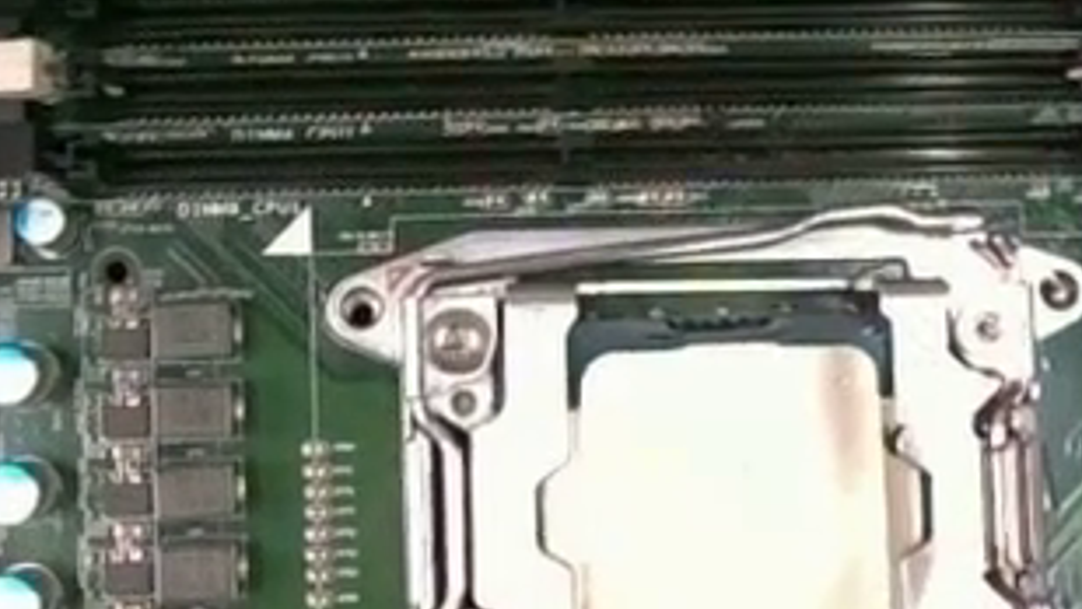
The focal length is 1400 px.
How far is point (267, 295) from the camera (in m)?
0.184
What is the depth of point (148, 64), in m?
0.182
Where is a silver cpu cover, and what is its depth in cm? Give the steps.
Location: (723, 474)
Opposite edges: (406, 529), (1042, 493)
Apparent size = sqrt((1042 - 406)^2 + (529 - 493)^2) = 637 px
Actual size ≈ 8.3 cm
Distance from the camera = focal length * actual size / apparent size = 1400 * 8.3 / 637 = 18.2 cm
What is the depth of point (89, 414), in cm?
18.2
